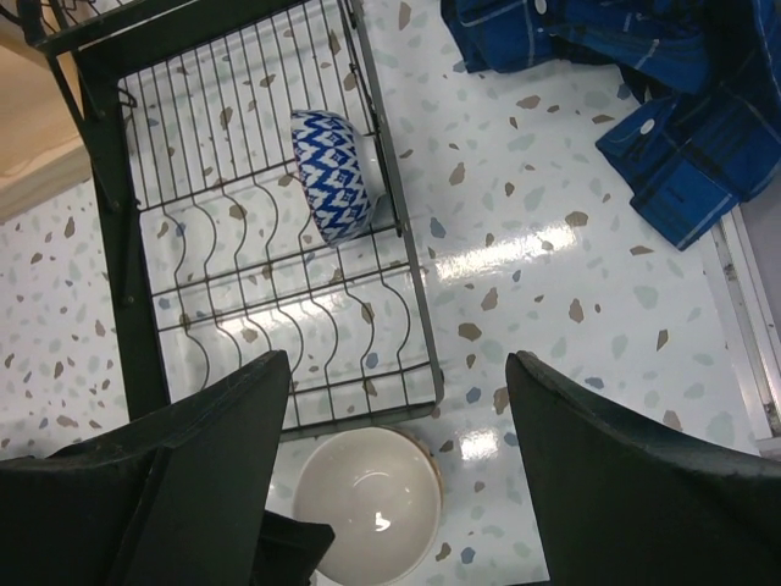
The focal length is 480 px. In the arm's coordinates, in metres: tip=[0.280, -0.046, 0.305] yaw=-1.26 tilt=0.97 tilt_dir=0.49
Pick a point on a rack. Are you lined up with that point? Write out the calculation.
Rack: at (226, 275)
Going straight down, the gripper lands at: (480, 341)
Gap right in the picture ≈ -0.258 m
Gap up in the picture ≈ 0.066 m
Picture right, in the arm's axes = (cos(yaw), sin(yaw)) = (cos(-1.26), sin(-1.26)) = (0.306, -0.952)
Picture up, in the arm's axes = (-sin(yaw), cos(yaw)) = (0.952, 0.306)
Move = gap right × picture right + gap up × picture up = -0.258 × (0.306, -0.952) + 0.066 × (0.952, 0.306) = (-0.016, 0.266) m
Target = tip + move = (0.280, -0.046) + (-0.016, 0.266) = (0.264, 0.220) m
Distance to move = √((-0.016)² + 0.266²) = 0.266 m
Lined up (within 0.02 m)? 0.266 ≥ 0.02, so no
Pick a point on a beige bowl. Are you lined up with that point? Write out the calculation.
Beige bowl: at (370, 482)
Going straight down, the gripper lands at: (480, 341)
Gap right in the picture ≈ -0.103 m
Gap up in the picture ≈ -0.135 m
Picture right, in the arm's axes = (cos(yaw), sin(yaw)) = (cos(-1.26), sin(-1.26)) = (0.306, -0.952)
Picture up, in the arm's axes = (-sin(yaw), cos(yaw)) = (0.952, 0.306)
Move = gap right × picture right + gap up × picture up = -0.103 × (0.306, -0.952) + (-0.135) × (0.952, 0.306) = (-0.160, 0.057) m
Target = tip + move = (0.280, -0.046) + (-0.160, 0.057) = (0.120, 0.011) m
Distance to move = √((-0.160)² + 0.057²) = 0.170 m
Lined up (within 0.02 m)? 0.170 ≥ 0.02, so no
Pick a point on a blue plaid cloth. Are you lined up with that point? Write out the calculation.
Blue plaid cloth: at (696, 151)
Going straight down, the gripper lands at: (480, 341)
Gap right in the picture ≈ 0.169 m
Gap up in the picture ≈ 0.146 m
Picture right, in the arm's axes = (cos(yaw), sin(yaw)) = (cos(-1.26), sin(-1.26)) = (0.306, -0.952)
Picture up, in the arm's axes = (-sin(yaw), cos(yaw)) = (0.952, 0.306)
Move = gap right × picture right + gap up × picture up = 0.169 × (0.306, -0.952) + 0.146 × (0.952, 0.306) = (0.191, -0.116) m
Target = tip + move = (0.280, -0.046) + (0.191, -0.116) = (0.471, -0.162) m
Distance to move = √(0.191² + (-0.116)²) = 0.223 m
Lined up (within 0.02 m)? 0.223 ≥ 0.02, so no
